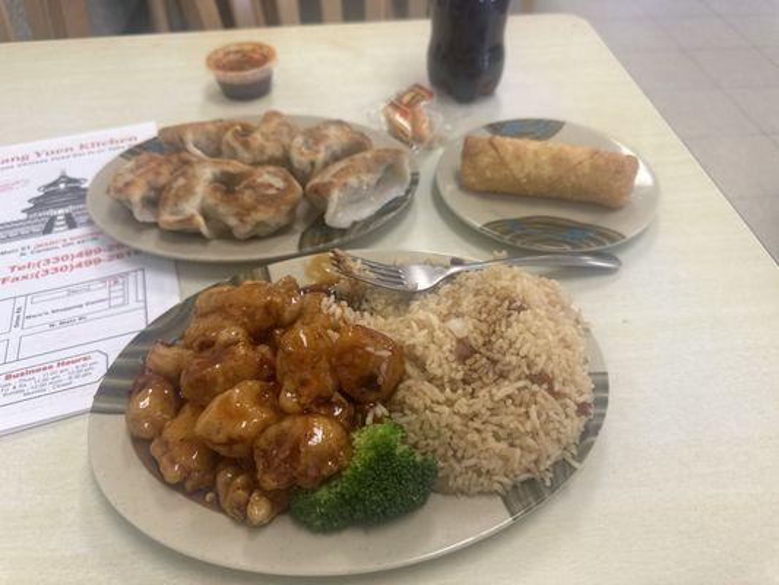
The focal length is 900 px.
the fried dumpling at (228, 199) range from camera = 61.9 centimetres
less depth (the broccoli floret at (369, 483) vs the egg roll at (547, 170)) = the broccoli floret
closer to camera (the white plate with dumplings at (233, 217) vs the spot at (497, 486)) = the spot at (497, 486)
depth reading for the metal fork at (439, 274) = 57.4 centimetres
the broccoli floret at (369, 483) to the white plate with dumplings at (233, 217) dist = 23.5 centimetres
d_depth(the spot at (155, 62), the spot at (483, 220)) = 23.4 centimetres
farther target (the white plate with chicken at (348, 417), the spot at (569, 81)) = the spot at (569, 81)
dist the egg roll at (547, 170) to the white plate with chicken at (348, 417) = 26.5 centimetres
